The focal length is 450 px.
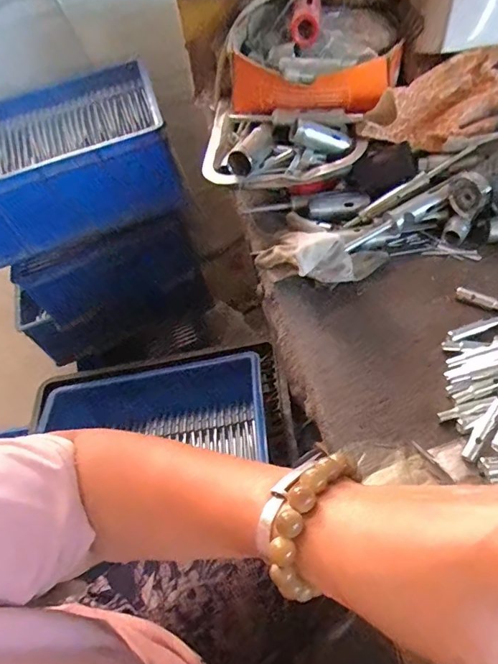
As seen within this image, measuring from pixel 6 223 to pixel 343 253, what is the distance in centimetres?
59.0

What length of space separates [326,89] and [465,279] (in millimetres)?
250

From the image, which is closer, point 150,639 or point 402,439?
point 402,439

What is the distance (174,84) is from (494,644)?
1.148 metres

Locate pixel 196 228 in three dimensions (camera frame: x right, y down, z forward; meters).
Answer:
(-0.129, -0.256, 1.199)

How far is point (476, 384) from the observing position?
35.2 cm

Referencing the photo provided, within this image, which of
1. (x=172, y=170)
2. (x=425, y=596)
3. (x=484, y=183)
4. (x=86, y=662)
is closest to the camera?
(x=425, y=596)

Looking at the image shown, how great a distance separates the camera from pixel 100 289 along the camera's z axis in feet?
3.178

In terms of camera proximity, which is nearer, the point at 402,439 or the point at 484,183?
the point at 402,439

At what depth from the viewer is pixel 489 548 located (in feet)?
0.492

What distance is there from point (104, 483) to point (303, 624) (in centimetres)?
27.4

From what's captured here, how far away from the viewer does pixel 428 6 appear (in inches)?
20.29

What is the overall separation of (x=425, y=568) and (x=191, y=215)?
1.076 m

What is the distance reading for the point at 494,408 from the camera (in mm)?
330

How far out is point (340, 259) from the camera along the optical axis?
0.445 meters

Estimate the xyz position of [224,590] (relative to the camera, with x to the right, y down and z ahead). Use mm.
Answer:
(-24, 250, 413)

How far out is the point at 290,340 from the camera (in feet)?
1.413

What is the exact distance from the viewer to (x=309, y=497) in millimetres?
190

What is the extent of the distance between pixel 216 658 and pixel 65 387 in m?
0.480

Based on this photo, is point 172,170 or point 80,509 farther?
point 172,170

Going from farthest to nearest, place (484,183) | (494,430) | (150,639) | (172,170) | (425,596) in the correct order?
(172,170)
(484,183)
(150,639)
(494,430)
(425,596)

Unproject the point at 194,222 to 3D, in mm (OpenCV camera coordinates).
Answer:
(-132, -265, 1169)

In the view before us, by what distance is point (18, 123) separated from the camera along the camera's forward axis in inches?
36.89
